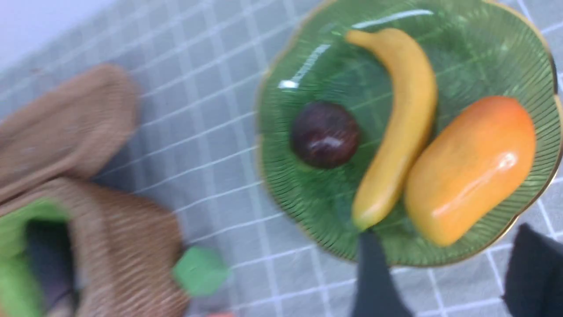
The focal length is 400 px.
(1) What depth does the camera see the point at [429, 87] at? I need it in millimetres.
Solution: 353
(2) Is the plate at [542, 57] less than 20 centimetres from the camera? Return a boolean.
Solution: false
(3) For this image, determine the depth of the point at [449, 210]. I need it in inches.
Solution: 12.1
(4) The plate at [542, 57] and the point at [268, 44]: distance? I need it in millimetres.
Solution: 288
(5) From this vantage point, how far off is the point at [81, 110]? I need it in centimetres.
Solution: 51.3
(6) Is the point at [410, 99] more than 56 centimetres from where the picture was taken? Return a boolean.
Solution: false
